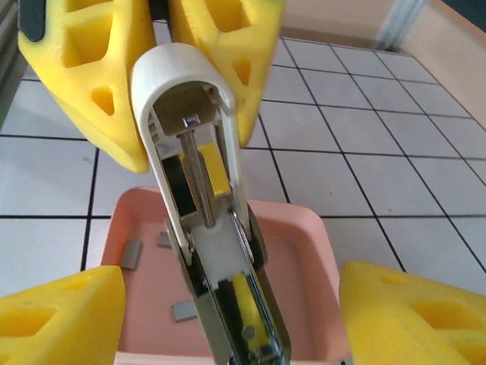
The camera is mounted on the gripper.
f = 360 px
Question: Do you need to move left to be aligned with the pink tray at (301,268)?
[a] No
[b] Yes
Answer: [a] No

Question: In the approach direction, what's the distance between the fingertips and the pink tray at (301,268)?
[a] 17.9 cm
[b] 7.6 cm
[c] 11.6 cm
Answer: [a] 17.9 cm

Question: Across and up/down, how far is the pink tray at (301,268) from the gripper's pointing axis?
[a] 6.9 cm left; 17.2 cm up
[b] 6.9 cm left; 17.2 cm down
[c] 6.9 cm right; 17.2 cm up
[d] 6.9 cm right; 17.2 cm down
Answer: [d] 6.9 cm right; 17.2 cm down

